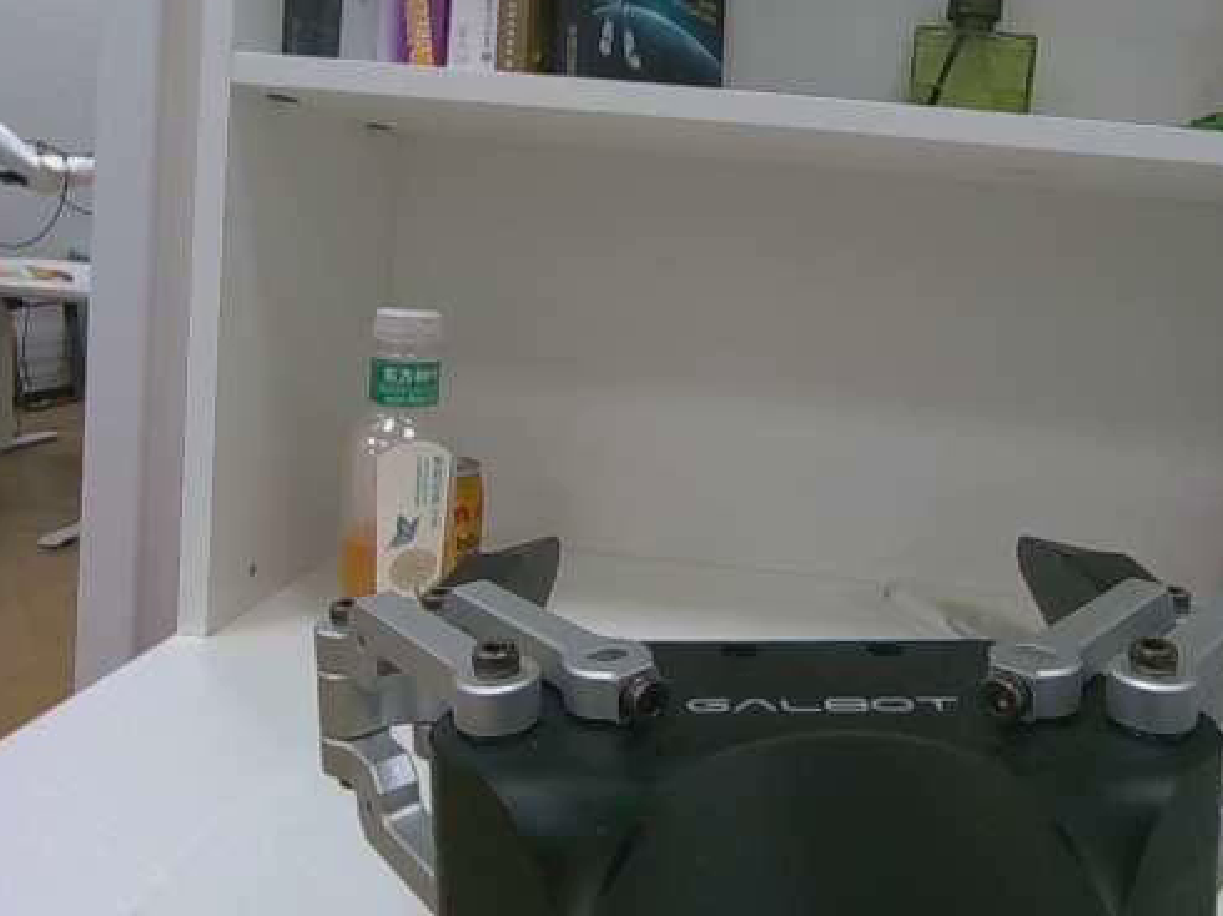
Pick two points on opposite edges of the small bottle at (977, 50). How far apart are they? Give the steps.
Real span ≈ 8.5 cm
Edge pixels: (915, 45), (1035, 55)
Span in the image = √((1035 - 915)² + (55 - 45)²) = 120 px
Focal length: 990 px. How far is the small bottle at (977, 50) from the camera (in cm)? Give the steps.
Distance = focal length · real span / span in the image = 990 · 8.5 / 120 = 70.1 cm
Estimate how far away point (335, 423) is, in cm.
68.4
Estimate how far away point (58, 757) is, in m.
0.440
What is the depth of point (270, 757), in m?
0.451
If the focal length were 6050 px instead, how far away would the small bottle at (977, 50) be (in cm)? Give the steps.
Distance = focal length · real span / span in the image = 6050 · 8.5 / 120 = 428.5 cm
